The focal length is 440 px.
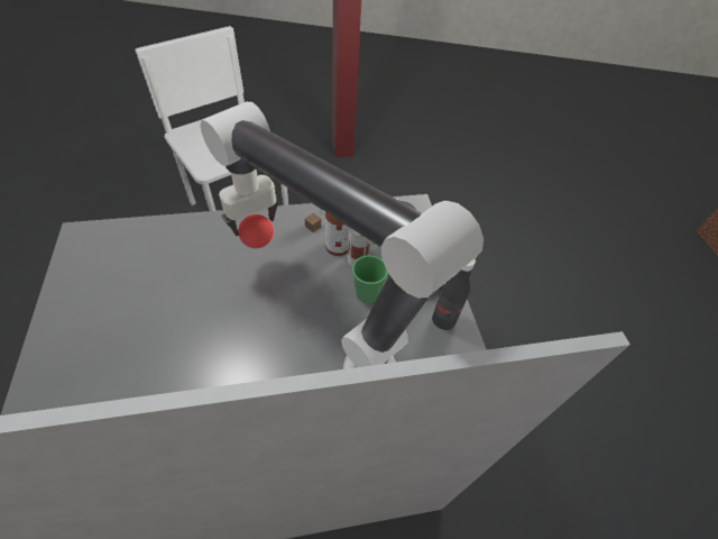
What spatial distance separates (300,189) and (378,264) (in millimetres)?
424

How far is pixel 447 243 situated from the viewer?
519 mm

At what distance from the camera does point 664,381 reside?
193.4cm

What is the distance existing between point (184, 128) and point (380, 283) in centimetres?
156.9

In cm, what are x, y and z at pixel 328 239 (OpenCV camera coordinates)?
(-8.0, -7.7, 114.1)

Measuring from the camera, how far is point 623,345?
23.21 inches

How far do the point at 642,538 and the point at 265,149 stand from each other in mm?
1833

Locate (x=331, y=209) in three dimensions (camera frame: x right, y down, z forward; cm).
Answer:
(-4.0, -8.7, 63.4)

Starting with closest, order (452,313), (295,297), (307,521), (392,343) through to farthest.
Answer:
(392,343) → (452,313) → (295,297) → (307,521)

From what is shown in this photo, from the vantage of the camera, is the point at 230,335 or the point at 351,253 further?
the point at 351,253

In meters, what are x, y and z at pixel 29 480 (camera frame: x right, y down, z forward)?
(-0.460, 0.294, 0.612)

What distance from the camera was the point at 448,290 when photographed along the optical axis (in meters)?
0.948

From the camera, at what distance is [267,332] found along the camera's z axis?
3.357ft

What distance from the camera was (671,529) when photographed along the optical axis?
1.577 meters

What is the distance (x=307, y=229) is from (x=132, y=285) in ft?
1.527

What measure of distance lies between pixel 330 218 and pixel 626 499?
1551mm

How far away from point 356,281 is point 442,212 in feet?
1.662

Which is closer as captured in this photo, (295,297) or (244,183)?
(244,183)

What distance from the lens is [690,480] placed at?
1.685 metres

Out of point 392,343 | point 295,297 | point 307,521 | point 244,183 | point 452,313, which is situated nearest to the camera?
point 392,343

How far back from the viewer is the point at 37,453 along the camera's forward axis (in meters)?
0.541

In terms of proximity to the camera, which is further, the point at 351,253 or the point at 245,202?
the point at 351,253

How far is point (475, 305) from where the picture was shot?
2.124 metres
